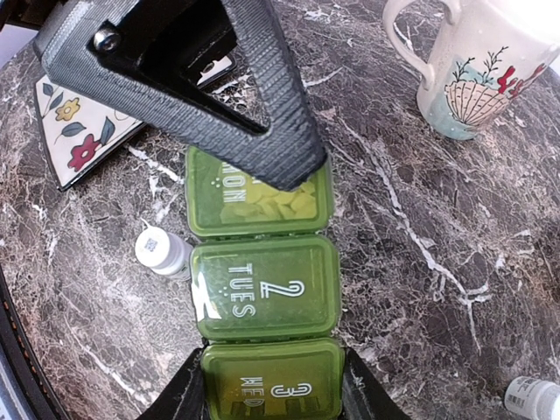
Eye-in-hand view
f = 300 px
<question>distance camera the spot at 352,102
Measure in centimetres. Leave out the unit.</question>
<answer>25.6</answer>
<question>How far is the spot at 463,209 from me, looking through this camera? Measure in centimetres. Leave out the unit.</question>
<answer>21.7</answer>
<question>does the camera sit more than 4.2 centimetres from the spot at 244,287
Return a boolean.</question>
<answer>True</answer>
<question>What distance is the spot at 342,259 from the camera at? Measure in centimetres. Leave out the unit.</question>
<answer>21.4</answer>
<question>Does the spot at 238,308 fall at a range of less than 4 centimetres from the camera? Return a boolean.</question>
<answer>False</answer>
